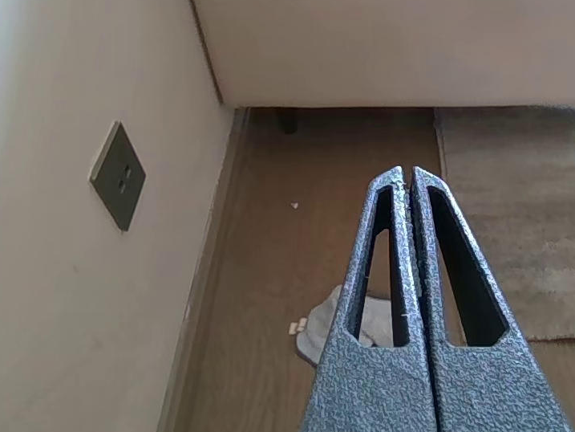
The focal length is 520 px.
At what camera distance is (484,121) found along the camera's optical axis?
3.480ft

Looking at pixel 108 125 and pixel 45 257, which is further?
pixel 108 125

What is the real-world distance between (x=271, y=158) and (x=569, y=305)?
0.617 m

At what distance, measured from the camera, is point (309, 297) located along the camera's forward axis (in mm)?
867

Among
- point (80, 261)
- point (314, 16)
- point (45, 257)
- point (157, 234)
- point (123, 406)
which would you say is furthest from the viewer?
point (314, 16)

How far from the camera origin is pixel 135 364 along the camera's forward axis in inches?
24.60

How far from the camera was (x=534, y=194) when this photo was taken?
928 mm

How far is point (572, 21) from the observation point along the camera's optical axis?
29.48 inches

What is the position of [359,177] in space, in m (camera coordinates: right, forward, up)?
(0.141, 1.012, 0.075)

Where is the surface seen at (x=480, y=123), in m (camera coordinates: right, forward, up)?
(0.405, 1.059, 0.194)

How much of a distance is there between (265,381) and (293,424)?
77 mm

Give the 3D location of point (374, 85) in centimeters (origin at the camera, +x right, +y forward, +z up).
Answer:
(15.0, 88.4, 22.2)

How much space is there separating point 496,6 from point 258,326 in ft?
2.003

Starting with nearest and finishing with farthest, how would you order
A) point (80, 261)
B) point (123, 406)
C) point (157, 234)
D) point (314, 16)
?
point (80, 261) < point (123, 406) < point (157, 234) < point (314, 16)

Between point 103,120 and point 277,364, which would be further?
point 277,364

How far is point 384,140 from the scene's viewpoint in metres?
1.066

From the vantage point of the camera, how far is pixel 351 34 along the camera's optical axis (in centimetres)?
81.4

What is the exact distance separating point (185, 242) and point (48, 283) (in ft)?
1.089

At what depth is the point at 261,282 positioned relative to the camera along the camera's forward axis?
896 mm

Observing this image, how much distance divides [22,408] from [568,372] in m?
0.691

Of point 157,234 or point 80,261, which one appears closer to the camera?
point 80,261

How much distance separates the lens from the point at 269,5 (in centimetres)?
79.3

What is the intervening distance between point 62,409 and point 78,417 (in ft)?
0.108
